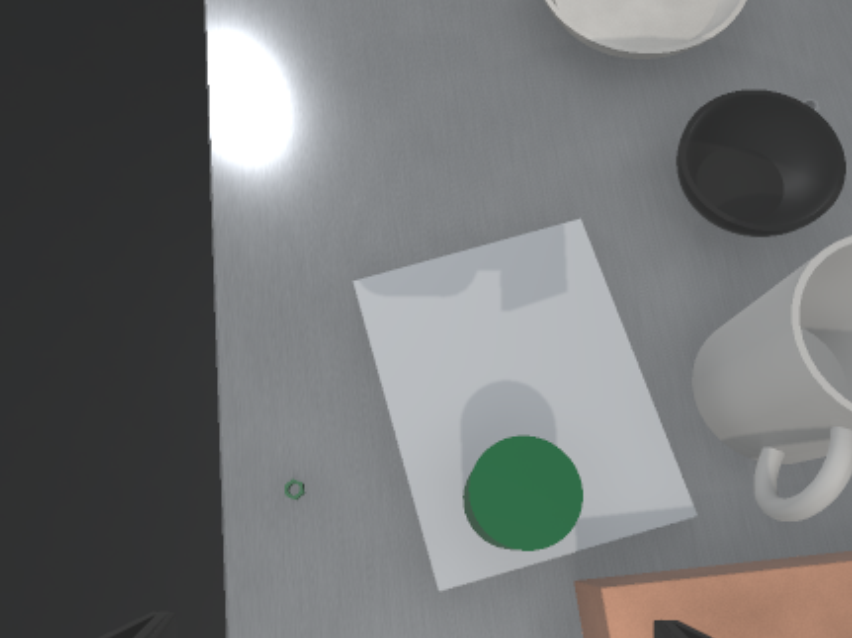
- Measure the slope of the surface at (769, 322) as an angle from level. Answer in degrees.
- 90°.
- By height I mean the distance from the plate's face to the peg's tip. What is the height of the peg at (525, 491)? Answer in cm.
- 5.7 centimetres.
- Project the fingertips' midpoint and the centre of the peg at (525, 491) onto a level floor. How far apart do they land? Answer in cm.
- 6.0 centimetres.
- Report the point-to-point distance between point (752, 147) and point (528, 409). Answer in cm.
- 21.1 centimetres.
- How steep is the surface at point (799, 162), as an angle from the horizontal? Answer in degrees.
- 48°.
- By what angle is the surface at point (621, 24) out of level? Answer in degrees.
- 0°.
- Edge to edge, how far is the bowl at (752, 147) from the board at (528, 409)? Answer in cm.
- 5.6 centimetres.
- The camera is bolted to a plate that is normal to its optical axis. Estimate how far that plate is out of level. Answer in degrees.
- 19°.
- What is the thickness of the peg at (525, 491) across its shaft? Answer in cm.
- 4.9 centimetres.
